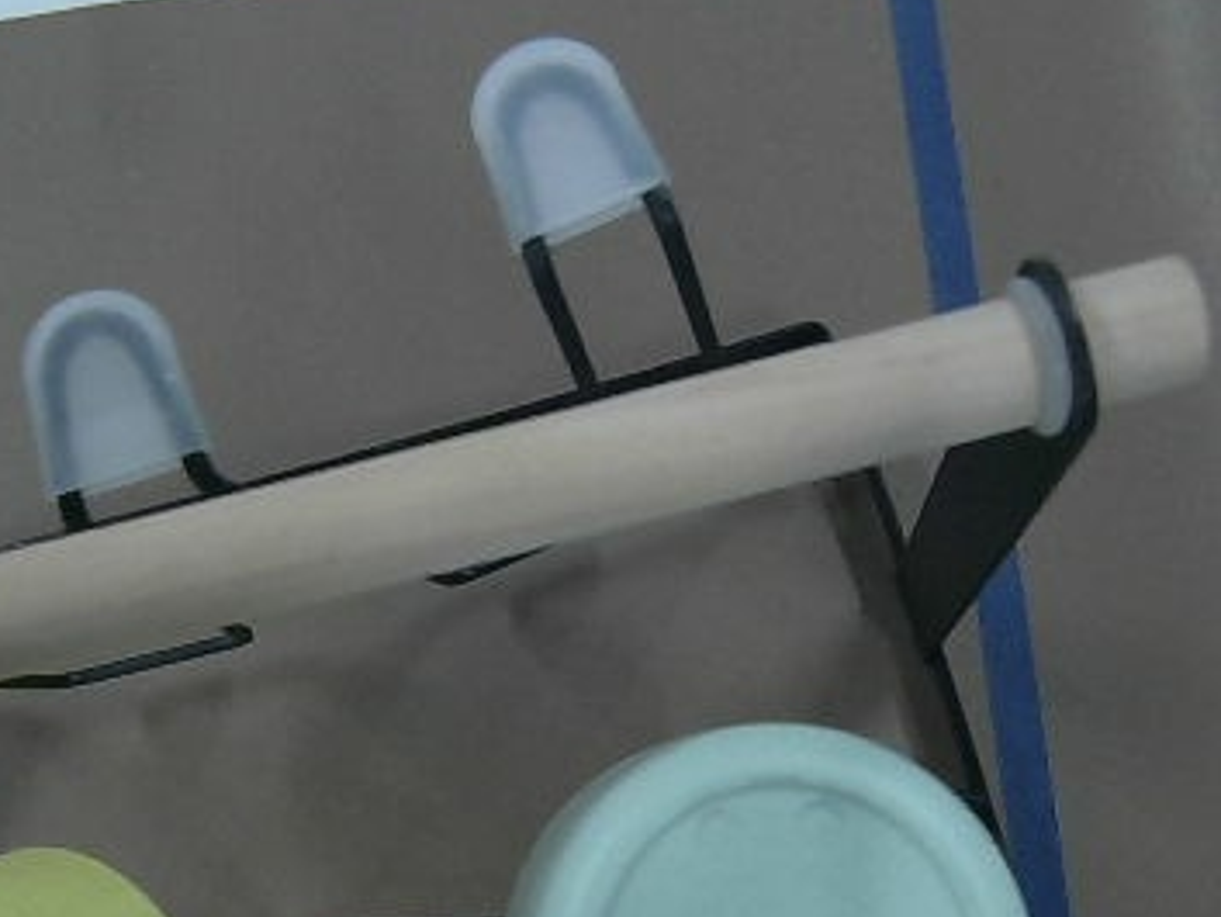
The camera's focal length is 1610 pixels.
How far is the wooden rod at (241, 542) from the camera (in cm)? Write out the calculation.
True size ≈ 1.4 cm
Edges: (230, 498), (261, 622)
Apparent size = √((261 - 230)² + (622 - 498)²) = 128 px
Depth = focal length · true size / apparent size = 1610 · 1.4 / 128 = 17.6 cm
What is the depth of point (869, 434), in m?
0.168
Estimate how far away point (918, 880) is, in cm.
17.9
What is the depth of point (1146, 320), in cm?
16.4
